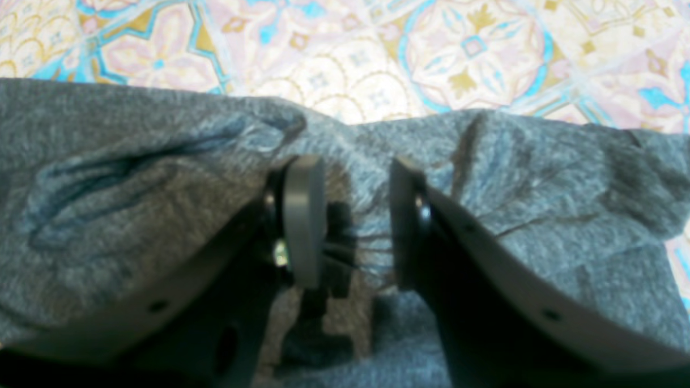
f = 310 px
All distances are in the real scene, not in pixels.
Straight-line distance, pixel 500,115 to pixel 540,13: 0.079 meters.
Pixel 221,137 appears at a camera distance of 0.148 meters.
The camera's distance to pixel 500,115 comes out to 0.157 meters.
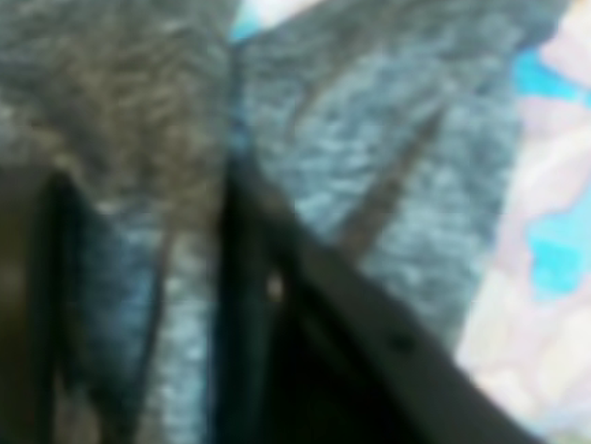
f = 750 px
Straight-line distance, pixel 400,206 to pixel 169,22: 0.048 meters.
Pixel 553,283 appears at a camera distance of 0.133 meters.
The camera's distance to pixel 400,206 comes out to 0.119 meters.
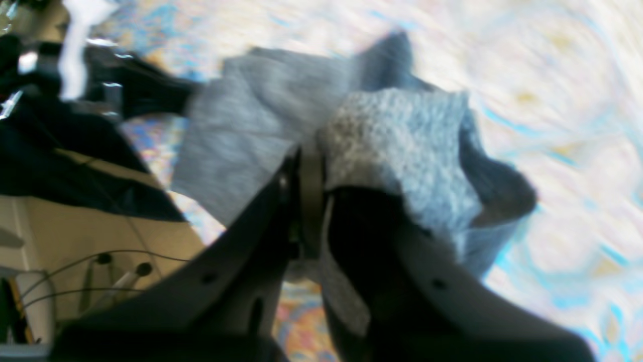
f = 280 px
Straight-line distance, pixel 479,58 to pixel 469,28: 0.028 meters.
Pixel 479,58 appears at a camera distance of 0.203 meters.
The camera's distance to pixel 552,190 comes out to 0.168 meters.
